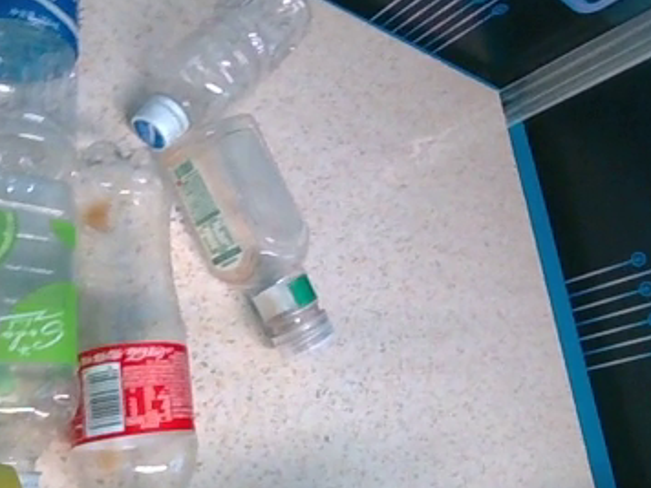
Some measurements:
- Depth-wise, the spot at pixel column 432, row 269 or the red-labelled bottle near column 130, row 410: which comes first?
- the red-labelled bottle near column 130, row 410
- Depth-wise, the green-labelled bottle near column 0, row 311 or the spot at pixel column 544, row 364: which comes first?
- the green-labelled bottle near column 0, row 311
- Depth-wise, the spot at pixel column 136, row 280 or the spot at pixel column 487, row 465: which comes first?
- the spot at pixel column 136, row 280
- Depth-wise, the spot at pixel column 255, row 421 or the spot at pixel column 485, row 388: which comes first?
- the spot at pixel column 255, row 421
- Compute the depth of the spot at pixel column 373, row 203 in camera coordinates. (Unit: inches)
- approx. 25.3 inches
